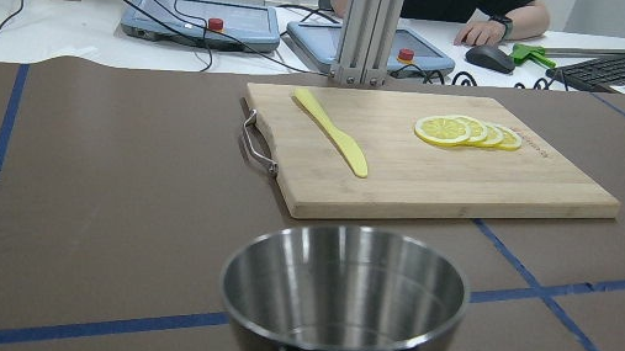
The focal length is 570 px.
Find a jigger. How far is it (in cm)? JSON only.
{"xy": [344, 313], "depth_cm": 14.3}
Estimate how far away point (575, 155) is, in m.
0.671
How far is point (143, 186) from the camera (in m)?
0.473
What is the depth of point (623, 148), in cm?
71.3
